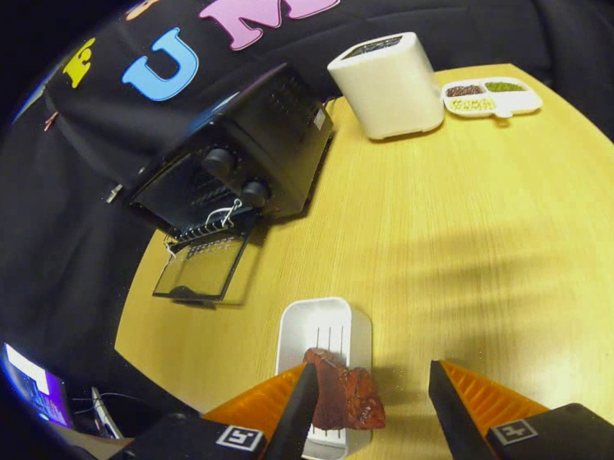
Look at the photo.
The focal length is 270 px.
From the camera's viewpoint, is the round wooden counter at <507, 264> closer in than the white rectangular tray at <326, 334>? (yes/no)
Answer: Yes.
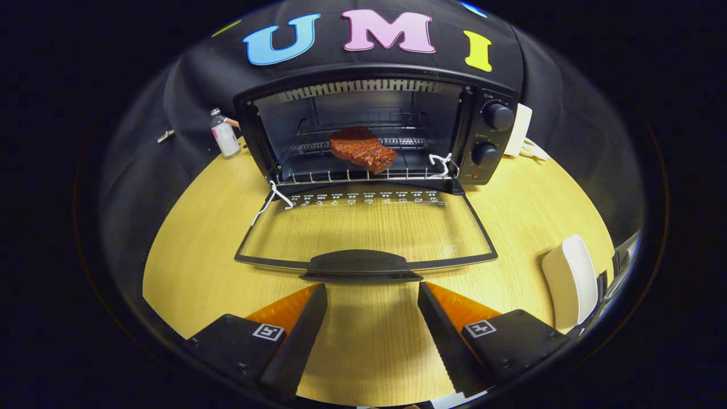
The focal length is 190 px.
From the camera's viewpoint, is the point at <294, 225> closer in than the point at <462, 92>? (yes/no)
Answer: No.
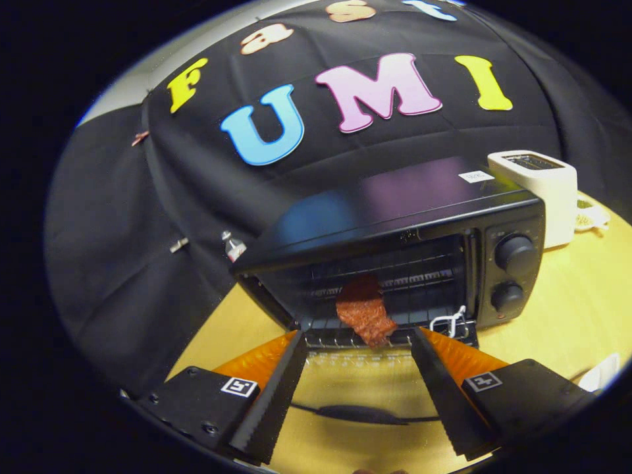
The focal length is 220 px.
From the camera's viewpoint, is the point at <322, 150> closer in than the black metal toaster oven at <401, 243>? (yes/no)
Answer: No.
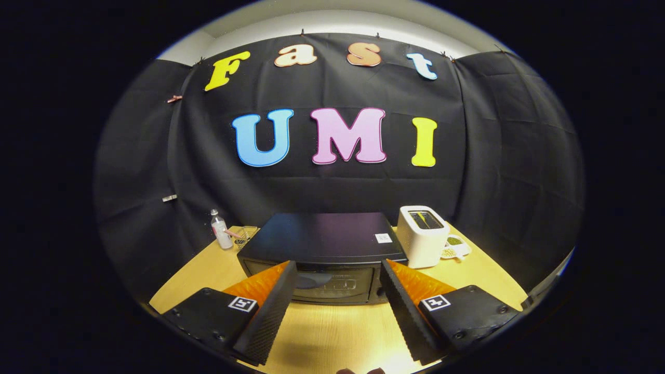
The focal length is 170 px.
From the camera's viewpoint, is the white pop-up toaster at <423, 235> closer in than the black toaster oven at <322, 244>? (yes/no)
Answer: No.
